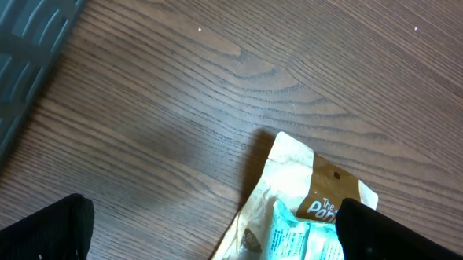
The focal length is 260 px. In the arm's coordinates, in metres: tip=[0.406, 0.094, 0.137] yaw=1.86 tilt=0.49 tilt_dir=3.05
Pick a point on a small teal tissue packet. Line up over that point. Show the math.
Small teal tissue packet: pixel (301, 240)
Where the gripper would land: (181, 154)
Gap right in the image ≈ 0.088 m
Gap up in the image ≈ -0.061 m
Image right, in the arm's axes = (cos(yaw), sin(yaw)) = (cos(1.86), sin(1.86)) = (-0.285, 0.958)
Image up, in the arm's axes = (-sin(yaw), cos(yaw)) = (-0.958, -0.285)
Move = gap right * image right + gap up * image up = 0.088 * (-0.285, 0.958) + (-0.061) * (-0.958, -0.285) = (0.033, 0.102) m
Goal = tip + move = (0.406, 0.094) + (0.033, 0.102) = (0.439, 0.196) m
Distance to move = sqrt(0.033^2 + 0.102^2) = 0.107 m
Lined up before the move (within 0.02 m)? 0.107 >= 0.02, so no
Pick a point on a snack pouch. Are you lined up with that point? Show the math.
Snack pouch: pixel (303, 181)
Where the gripper would land: (181, 154)
Gap right in the image ≈ 0.100 m
Gap up in the image ≈ -0.020 m
Image right, in the arm's axes = (cos(yaw), sin(yaw)) = (cos(1.86), sin(1.86)) = (-0.285, 0.958)
Image up, in the arm's axes = (-sin(yaw), cos(yaw)) = (-0.958, -0.285)
Move = gap right * image right + gap up * image up = 0.100 * (-0.285, 0.958) + (-0.020) * (-0.958, -0.285) = (-0.009, 0.101) m
Goal = tip + move = (0.406, 0.094) + (-0.009, 0.101) = (0.397, 0.195) m
Distance to move = sqrt((-0.009)^2 + 0.101^2) = 0.101 m
Lined up (within 0.02 m)? 0.101 >= 0.02, so no
